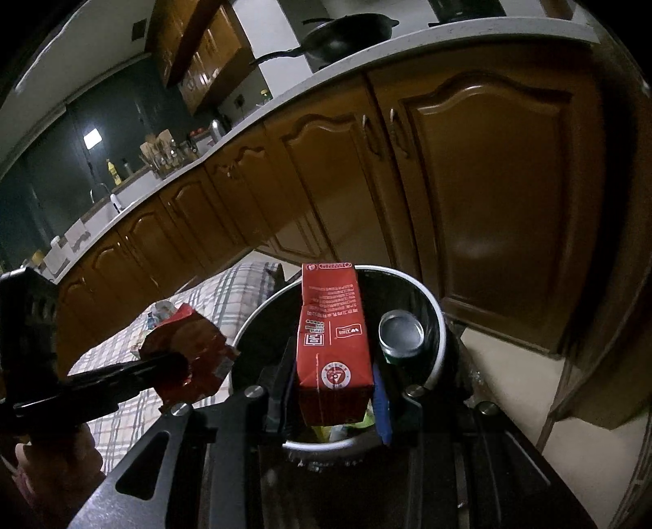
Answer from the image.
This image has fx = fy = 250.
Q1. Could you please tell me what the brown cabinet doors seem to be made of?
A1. Varnished wood

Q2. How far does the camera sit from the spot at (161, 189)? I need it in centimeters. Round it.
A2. 116

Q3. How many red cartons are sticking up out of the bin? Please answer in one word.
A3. One

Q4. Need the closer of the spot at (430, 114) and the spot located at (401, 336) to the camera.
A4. spot located at (401, 336)

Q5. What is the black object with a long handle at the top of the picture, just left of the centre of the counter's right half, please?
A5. It is a black frying pan.

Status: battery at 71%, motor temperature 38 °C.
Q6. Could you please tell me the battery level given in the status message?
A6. The battery level is 71%.

